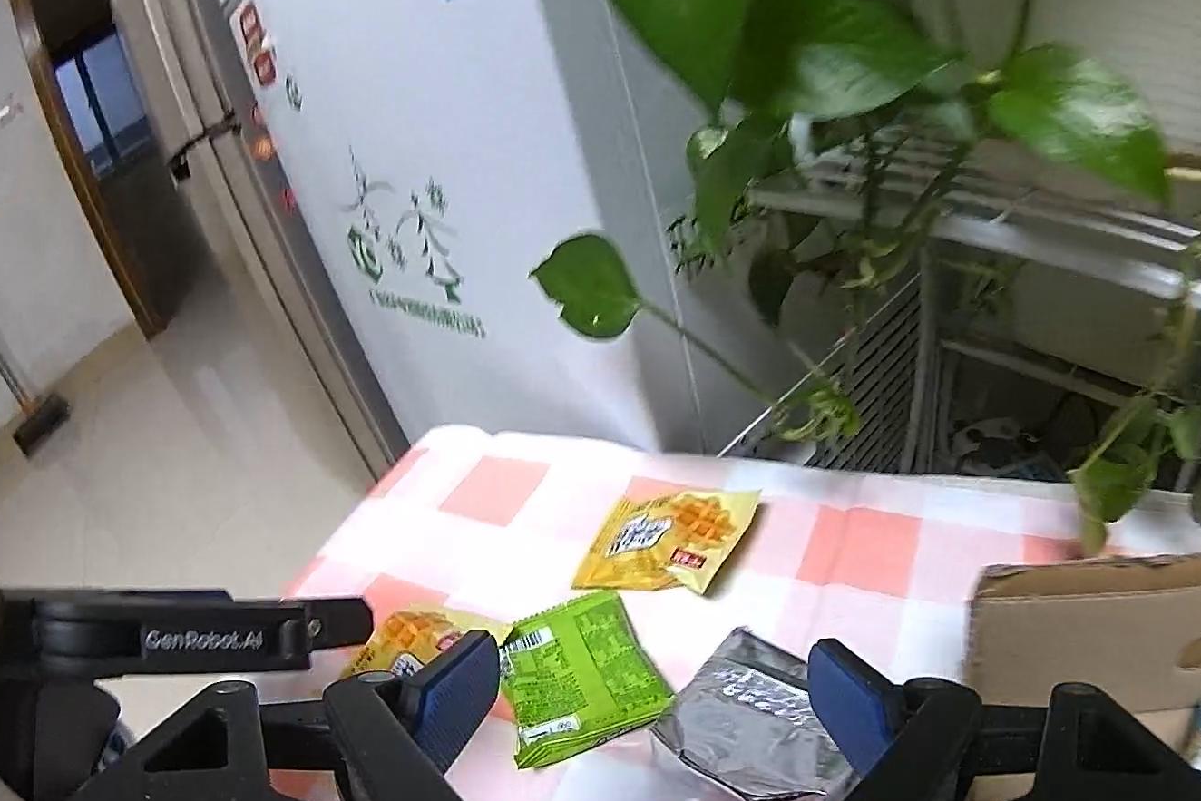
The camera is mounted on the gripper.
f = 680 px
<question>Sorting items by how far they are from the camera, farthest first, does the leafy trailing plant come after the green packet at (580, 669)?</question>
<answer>yes</answer>
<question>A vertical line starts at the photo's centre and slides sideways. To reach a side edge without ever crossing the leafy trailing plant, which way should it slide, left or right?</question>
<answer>left</answer>
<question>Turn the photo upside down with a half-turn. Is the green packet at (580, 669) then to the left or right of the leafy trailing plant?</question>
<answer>right</answer>
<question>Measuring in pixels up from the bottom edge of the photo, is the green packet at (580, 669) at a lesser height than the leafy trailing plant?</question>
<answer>yes</answer>
